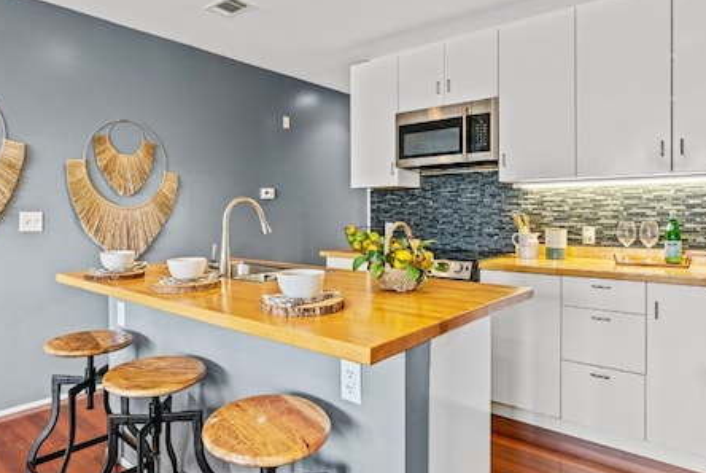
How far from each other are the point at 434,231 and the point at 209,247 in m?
1.82

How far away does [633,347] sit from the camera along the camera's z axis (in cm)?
248

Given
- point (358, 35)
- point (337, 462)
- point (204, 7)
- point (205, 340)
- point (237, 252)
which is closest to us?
point (337, 462)

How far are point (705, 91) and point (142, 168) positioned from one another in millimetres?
3423

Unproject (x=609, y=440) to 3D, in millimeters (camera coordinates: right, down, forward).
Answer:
(1302, 1027, 2586)

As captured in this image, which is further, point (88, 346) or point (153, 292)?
point (88, 346)

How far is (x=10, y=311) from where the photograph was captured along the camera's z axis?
2809 millimetres

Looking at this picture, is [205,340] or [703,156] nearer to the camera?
[205,340]

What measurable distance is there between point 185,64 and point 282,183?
1377mm

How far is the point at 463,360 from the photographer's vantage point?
1649 mm

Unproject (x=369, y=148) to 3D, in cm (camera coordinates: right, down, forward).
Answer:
(13, -71, 387)

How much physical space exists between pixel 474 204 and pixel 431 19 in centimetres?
135

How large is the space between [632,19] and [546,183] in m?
1.07

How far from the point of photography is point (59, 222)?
2.99 meters

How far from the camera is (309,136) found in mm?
4788

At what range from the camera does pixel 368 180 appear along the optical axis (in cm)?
391

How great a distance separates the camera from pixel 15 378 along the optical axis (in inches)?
112

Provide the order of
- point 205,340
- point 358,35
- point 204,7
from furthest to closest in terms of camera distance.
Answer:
point 358,35 > point 204,7 > point 205,340

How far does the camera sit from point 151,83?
3431 mm

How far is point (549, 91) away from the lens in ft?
9.71

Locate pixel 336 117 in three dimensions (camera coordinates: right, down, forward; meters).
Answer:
(-0.19, -1.29, 5.10)

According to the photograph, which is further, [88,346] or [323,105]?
[323,105]

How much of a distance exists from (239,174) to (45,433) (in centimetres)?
251
